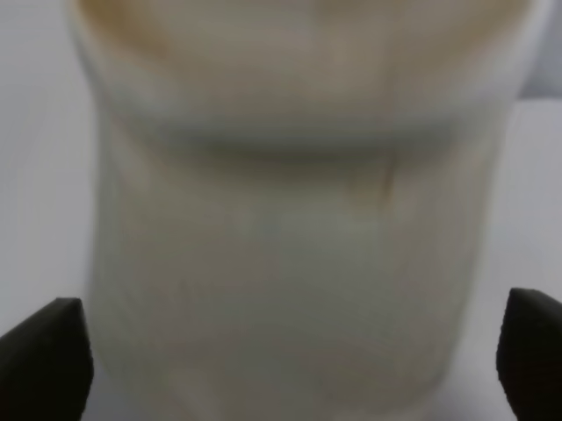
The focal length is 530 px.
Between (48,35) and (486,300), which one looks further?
(48,35)

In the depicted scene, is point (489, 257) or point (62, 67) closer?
point (489, 257)

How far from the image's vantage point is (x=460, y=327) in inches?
6.56

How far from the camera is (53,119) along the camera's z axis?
240mm

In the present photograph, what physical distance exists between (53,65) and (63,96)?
0.03 meters

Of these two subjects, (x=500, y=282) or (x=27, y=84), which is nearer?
(x=500, y=282)

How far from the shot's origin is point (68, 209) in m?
0.20

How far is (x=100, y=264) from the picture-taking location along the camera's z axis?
18.5cm

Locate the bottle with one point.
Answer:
(291, 228)

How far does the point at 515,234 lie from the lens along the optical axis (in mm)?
189

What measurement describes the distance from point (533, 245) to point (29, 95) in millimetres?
227

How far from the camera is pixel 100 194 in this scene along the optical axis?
0.21 metres

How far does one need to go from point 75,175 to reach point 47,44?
0.11 metres

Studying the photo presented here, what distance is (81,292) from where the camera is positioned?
0.18 meters

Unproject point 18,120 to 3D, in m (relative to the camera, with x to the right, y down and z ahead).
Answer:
(-0.116, -0.042, 0.239)

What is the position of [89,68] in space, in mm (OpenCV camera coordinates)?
(-94, -72, 264)

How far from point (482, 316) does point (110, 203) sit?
0.14m

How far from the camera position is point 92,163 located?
0.22m
